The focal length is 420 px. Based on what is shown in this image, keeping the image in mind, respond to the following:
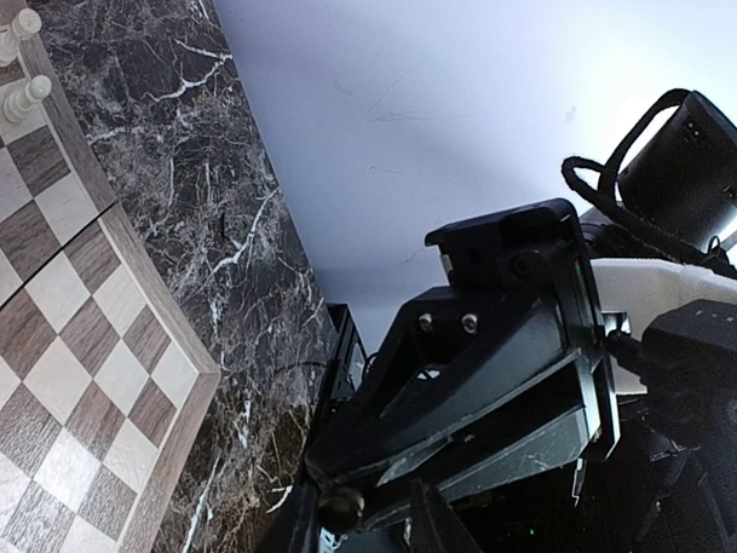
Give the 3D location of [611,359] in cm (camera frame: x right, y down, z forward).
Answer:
(9.0, 3.0, 13.3)

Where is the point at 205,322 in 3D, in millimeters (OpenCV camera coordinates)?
(-130, 36, 312)

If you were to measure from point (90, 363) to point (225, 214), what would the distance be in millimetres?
222

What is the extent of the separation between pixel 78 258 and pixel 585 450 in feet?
0.813

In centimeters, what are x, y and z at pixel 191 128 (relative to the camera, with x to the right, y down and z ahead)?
(-15.7, -13.3, 33.3)

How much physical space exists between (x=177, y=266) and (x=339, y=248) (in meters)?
0.353

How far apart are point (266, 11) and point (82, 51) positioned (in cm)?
31.1

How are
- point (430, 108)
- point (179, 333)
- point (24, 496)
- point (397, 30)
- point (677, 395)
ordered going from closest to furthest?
point (677, 395) → point (24, 496) → point (179, 333) → point (397, 30) → point (430, 108)

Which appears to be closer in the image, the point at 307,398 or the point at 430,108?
the point at 307,398

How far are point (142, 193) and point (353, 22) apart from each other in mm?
353

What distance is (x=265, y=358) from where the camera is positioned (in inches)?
15.54

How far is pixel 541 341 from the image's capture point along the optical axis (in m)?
0.111

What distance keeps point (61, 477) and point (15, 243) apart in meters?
0.107

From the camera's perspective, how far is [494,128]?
51.1cm

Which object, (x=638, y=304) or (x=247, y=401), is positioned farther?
(x=247, y=401)

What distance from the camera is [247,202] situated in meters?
0.418

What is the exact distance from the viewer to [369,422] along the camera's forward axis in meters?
0.108

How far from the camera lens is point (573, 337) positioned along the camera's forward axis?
0.116m

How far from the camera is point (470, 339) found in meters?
0.133

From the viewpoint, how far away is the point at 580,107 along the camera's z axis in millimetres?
478

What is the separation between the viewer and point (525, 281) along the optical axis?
120 millimetres

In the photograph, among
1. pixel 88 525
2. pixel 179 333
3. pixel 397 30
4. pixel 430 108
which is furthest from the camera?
pixel 430 108

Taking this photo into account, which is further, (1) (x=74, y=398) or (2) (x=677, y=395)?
(1) (x=74, y=398)
